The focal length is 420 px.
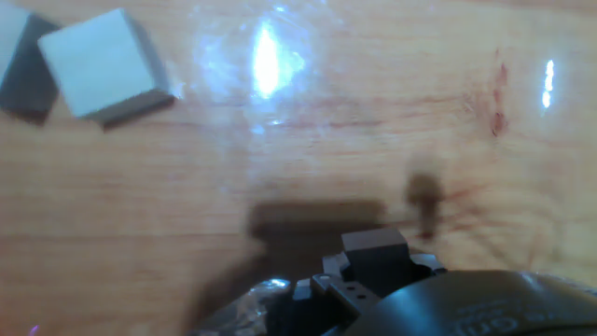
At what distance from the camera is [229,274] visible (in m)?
0.308

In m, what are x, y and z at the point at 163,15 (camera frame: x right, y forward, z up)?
(-0.096, 0.290, 0.106)

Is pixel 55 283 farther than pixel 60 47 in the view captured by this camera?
Yes

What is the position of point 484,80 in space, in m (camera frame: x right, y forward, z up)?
(0.130, 0.306, 0.065)

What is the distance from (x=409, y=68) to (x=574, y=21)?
4.94 inches

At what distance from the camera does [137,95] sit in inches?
9.97

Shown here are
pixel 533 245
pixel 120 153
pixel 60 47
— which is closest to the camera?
pixel 60 47

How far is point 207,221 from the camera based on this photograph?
0.304 metres

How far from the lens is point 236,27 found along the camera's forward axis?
0.293 metres

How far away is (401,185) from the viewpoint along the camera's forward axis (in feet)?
1.014

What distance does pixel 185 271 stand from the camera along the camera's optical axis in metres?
0.307

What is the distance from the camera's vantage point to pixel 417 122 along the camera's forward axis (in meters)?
0.306

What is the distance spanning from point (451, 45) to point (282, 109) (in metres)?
0.129

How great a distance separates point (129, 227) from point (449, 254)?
0.234m

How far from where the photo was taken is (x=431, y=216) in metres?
0.312

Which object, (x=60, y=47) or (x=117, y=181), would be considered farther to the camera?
(x=117, y=181)

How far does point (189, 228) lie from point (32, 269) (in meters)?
0.115

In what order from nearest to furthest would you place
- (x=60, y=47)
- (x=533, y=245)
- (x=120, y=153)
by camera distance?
(x=60, y=47) → (x=120, y=153) → (x=533, y=245)

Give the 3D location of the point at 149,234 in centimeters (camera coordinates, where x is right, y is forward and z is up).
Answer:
(-11.1, 30.3, -4.6)

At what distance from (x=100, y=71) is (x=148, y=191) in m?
0.091

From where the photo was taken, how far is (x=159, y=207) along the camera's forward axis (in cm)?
30.2

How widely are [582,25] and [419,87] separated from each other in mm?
128

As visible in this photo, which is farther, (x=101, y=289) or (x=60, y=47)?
(x=101, y=289)
